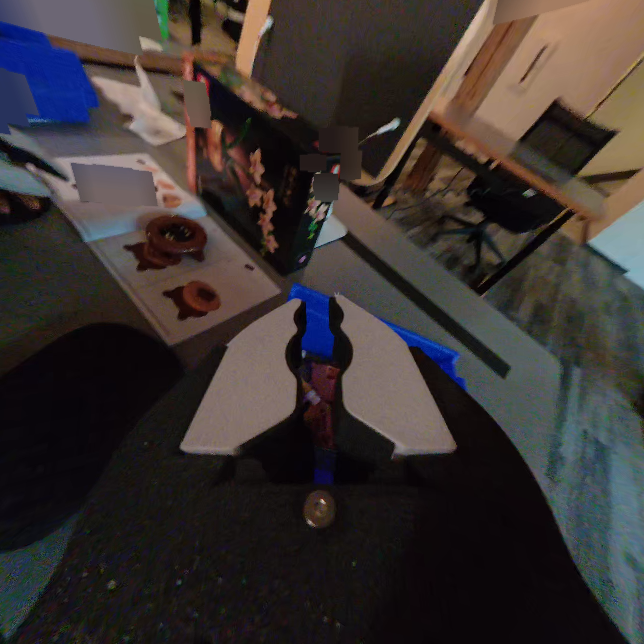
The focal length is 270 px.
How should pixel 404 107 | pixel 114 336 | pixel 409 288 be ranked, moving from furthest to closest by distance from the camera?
pixel 409 288
pixel 404 107
pixel 114 336

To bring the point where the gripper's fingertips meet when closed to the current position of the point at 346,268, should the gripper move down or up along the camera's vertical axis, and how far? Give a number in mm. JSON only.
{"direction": "up", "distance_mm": 90}

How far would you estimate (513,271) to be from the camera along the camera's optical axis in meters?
2.38

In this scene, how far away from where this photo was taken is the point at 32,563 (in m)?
0.19

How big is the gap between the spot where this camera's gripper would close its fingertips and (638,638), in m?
1.75

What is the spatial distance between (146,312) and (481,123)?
7.105ft

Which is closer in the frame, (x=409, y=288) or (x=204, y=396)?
(x=204, y=396)

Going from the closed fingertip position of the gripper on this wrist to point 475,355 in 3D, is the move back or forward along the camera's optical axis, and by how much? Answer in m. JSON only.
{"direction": "forward", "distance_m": 0.344}

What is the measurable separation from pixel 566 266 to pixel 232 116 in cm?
369.0

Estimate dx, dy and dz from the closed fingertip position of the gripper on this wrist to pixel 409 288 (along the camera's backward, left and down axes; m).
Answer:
(-0.398, -0.177, -0.056)

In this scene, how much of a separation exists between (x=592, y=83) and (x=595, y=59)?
0.25 meters

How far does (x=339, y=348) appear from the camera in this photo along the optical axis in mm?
100

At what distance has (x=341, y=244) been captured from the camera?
553 mm

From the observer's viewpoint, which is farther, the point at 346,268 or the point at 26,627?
the point at 346,268

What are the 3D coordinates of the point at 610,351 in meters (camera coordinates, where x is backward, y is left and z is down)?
(-2.072, -2.213, 0.222)

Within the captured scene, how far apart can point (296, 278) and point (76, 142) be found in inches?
17.49

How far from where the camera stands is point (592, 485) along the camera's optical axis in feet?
4.13

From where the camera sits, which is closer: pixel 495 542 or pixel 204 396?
pixel 495 542

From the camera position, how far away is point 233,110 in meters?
0.34

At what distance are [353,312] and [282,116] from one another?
339 millimetres

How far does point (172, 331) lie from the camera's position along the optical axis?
324mm

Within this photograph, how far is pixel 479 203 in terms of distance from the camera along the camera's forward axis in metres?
1.84

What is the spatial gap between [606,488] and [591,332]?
55.29 inches

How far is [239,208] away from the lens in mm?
427

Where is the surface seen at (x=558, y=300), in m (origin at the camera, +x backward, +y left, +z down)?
(-2.314, -2.030, -0.185)

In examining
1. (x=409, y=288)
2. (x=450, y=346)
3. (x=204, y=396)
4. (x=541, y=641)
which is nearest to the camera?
(x=541, y=641)

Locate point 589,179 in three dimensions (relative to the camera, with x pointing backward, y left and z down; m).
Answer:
(-4.430, -4.392, -2.340)
